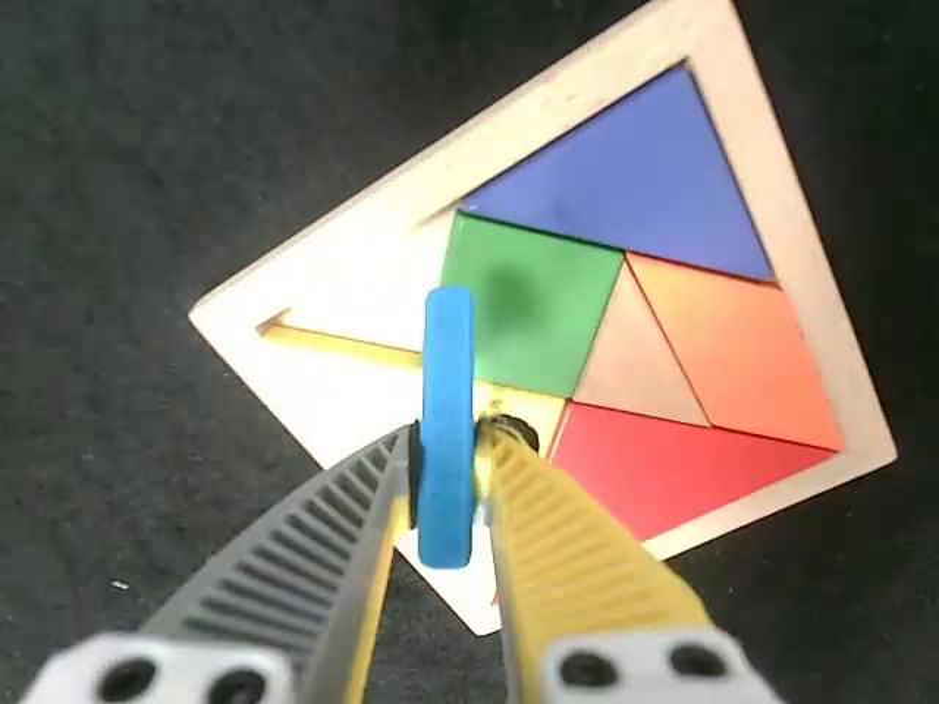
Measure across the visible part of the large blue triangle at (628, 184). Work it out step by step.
True size ~ 3.1 cm
Endpoints: (615, 246), (652, 81)
Size in the image = sqrt((652 - 615)**2 + (246 - 81)**2) = 169 px
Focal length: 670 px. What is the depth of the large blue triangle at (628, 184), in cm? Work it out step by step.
Distance from the camera = focal length * true size / size in the image = 670 * 3.1 / 169 = 12.3 cm
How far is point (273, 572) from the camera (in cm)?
8.8
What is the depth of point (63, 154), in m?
0.13
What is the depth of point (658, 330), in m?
0.14
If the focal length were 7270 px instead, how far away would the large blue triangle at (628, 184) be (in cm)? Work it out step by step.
Distance from the camera = focal length * true size / size in the image = 7270 * 3.1 / 169 = 133.4 cm
